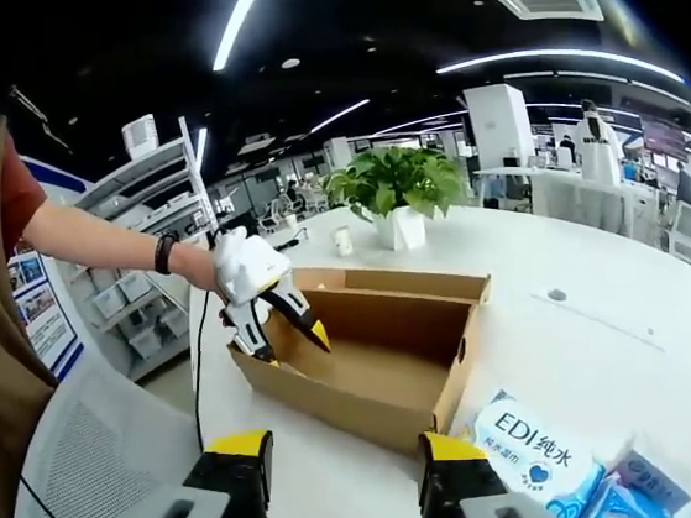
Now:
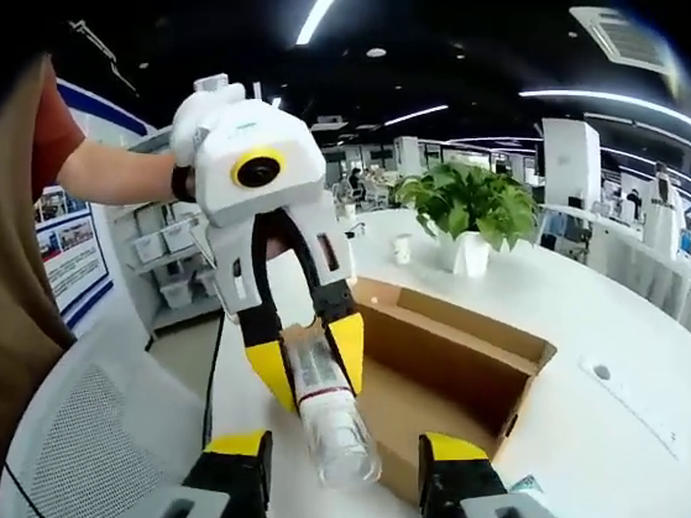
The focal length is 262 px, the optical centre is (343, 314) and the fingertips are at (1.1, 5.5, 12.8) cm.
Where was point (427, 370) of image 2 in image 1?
[380, 332]
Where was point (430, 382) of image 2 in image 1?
[387, 342]
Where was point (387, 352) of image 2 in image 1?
[343, 328]
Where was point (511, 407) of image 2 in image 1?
[462, 339]
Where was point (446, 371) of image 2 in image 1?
[396, 326]
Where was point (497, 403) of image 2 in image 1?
[447, 340]
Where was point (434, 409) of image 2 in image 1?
[395, 364]
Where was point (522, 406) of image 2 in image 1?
[468, 330]
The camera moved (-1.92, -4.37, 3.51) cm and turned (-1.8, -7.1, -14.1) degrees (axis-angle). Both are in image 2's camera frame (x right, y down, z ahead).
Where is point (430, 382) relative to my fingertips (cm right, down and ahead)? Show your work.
In image 1: (387, 342)
Lens distortion: too large to triangulate
Depth by eye ≈ 33.6 cm
Right of the camera ≈ 11.9 cm
Down from the camera ≈ 9.4 cm
Offset = (right, down, depth) - fingertips = (11.9, 9.4, 33.6) - (1.1, 5.5, 12.8) = (10.8, 3.9, 20.8) cm
Between the fingers? no
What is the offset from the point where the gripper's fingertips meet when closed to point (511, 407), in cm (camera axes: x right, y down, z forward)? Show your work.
In image 1: (462, 339)
Lens distortion: too large to triangulate
Depth by eye ≈ 23.7 cm
Right of the camera ≈ 18.8 cm
Down from the camera ≈ 10.5 cm
Offset = (right, down, depth) - fingertips = (18.8, 10.5, 23.7) - (1.1, 5.5, 12.8) = (17.7, 5.0, 10.9) cm
Between the fingers? no
